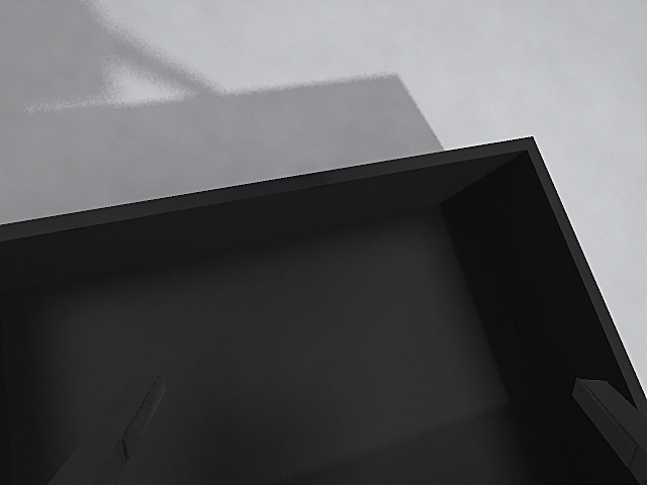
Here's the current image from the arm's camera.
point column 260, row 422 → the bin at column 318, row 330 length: 5cm
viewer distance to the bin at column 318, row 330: 23cm
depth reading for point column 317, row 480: 21cm
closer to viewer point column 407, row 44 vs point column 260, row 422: Point column 260, row 422
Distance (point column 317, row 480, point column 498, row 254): 15cm
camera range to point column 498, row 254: 25cm
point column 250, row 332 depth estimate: 22cm
